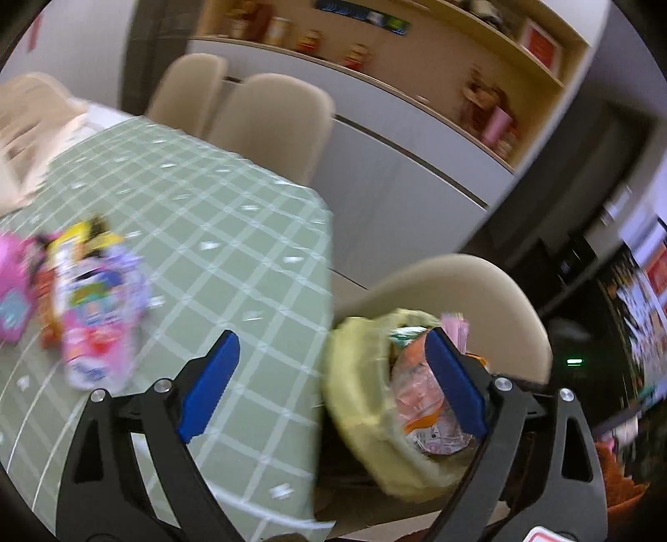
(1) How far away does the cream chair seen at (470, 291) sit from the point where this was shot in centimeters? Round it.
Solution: 32 centimeters
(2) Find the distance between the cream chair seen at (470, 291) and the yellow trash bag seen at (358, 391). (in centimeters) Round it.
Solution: 23 centimeters
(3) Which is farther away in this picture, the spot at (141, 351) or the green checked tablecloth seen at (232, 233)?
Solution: the green checked tablecloth seen at (232, 233)
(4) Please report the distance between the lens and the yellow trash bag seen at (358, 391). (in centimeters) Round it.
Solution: 19 centimeters
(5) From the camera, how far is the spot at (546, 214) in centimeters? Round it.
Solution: 186 centimeters
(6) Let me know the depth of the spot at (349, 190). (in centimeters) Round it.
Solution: 108 centimeters
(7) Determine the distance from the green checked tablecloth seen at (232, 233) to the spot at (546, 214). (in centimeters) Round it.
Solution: 281 centimeters
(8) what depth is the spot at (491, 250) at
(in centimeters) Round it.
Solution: 245 centimeters
